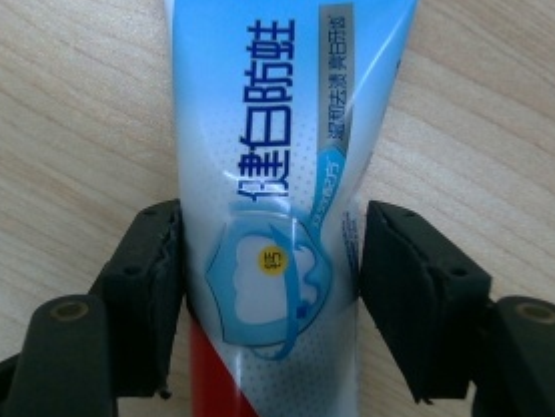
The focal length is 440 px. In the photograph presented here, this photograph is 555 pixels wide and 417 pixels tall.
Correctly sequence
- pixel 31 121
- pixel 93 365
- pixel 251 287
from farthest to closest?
pixel 31 121
pixel 251 287
pixel 93 365

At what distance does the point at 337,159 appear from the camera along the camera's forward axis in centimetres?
9.1

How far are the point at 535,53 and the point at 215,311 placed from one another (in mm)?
107

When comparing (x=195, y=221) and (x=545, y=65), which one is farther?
(x=545, y=65)

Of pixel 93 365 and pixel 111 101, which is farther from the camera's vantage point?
pixel 111 101

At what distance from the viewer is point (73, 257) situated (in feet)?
0.354

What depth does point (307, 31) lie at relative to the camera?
94mm

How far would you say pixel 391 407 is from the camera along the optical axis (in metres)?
0.124

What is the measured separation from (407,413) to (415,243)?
0.070m

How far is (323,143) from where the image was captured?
0.296ft

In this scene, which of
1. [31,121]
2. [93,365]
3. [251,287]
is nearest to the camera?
[93,365]

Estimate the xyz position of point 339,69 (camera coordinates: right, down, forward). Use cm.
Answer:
(1.3, -2.9, 9.4)

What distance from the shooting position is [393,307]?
3.25 inches

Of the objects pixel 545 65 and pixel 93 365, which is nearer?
pixel 93 365

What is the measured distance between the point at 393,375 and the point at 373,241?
0.173 ft

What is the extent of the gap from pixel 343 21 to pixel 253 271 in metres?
0.058

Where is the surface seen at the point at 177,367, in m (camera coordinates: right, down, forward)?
(-0.027, 0.043, 0.115)

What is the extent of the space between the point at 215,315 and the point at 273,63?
5.3 centimetres

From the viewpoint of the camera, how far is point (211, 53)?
9.2 centimetres

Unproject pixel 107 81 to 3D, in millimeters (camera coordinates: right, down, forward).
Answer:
(-43, -32, 105)

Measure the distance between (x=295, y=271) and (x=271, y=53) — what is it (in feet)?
0.156

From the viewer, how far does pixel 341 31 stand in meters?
0.095

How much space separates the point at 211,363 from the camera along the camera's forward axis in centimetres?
7.7
